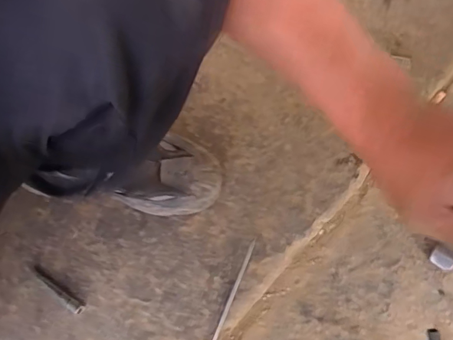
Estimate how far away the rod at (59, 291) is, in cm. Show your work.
Opposite edges: (34, 264), (82, 310)
True size ≈ 8.6 cm
Apparent size = √((82 − 34)² + (310 − 264)²) = 66 px
Focal length ≈ 440 px
Distance = focal length × true size ÷ apparent size = 440 × 8.6 ÷ 66 = 57.3 cm
